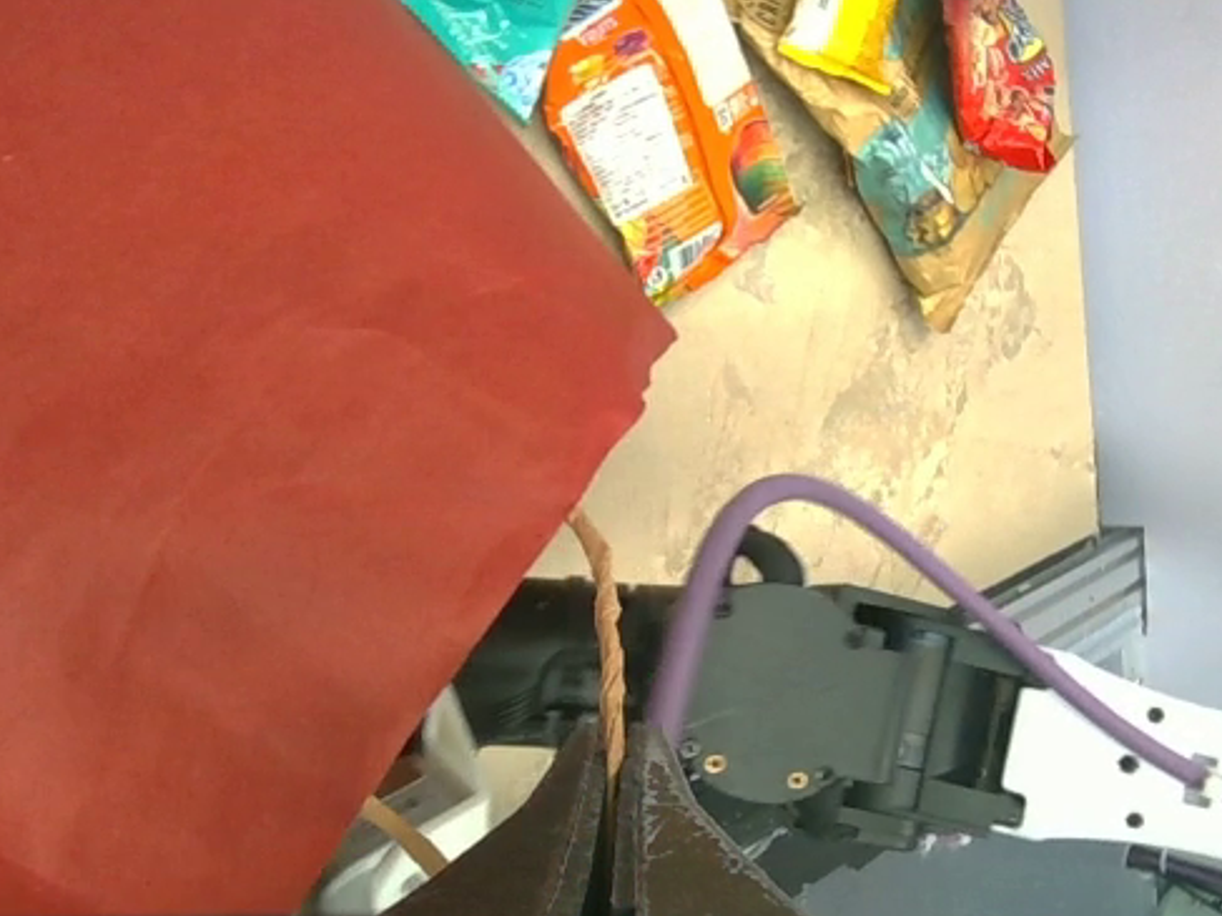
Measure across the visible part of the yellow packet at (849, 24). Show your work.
Real size ≈ 5.4 cm
Edge pixels: (791, 18), (889, 29)
Size in pixels = √((889 - 791)² + (29 - 18)²) = 99 px
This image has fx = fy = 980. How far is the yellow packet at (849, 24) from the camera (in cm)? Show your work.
Depth = focal length × real size / size in pixels = 980 × 5.4 / 99 = 53.5 cm
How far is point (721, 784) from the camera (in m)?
0.246
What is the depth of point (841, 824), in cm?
32.7
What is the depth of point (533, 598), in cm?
31.3
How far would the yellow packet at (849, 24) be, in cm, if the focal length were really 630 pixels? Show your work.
Depth = focal length × real size / size in pixels = 630 × 5.4 / 99 = 34.4 cm
